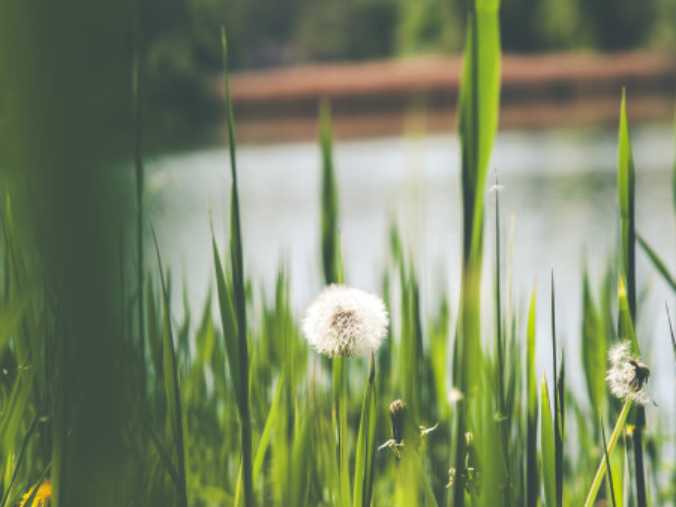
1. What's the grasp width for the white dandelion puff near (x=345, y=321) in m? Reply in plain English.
Around 0.045 metres across.
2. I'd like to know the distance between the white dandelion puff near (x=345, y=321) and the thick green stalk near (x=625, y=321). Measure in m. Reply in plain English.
About 0.143 metres apart.
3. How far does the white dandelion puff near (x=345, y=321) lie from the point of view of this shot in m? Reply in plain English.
0.799 metres from the camera.
